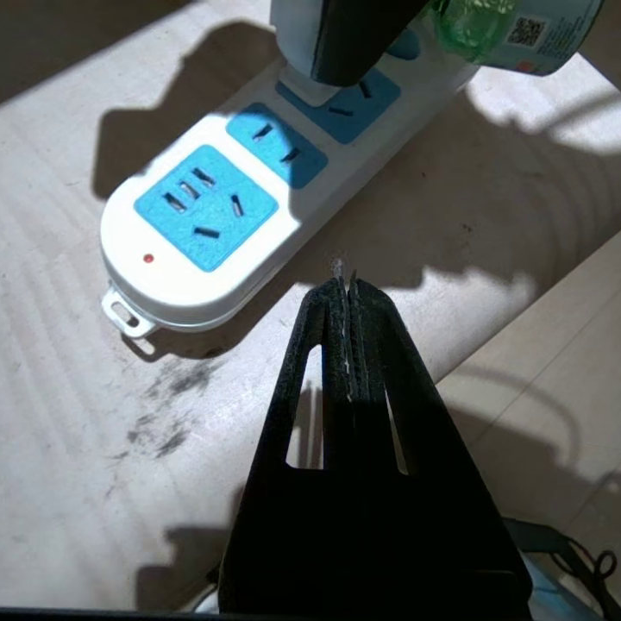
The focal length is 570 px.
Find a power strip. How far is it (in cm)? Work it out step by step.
Location: (209, 221)
Opposite edges: (212, 112), (323, 223)
Size in the image = sqrt((323 - 212)^2 + (223 - 112)^2) = 157 px
Physical size ≈ 5.1 cm
Distance = focal length * physical size / size in the image = 570 * 5.1 / 157 = 18.5 cm
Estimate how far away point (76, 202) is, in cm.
25.4
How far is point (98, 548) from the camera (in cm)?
21.0
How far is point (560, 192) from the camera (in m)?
0.272
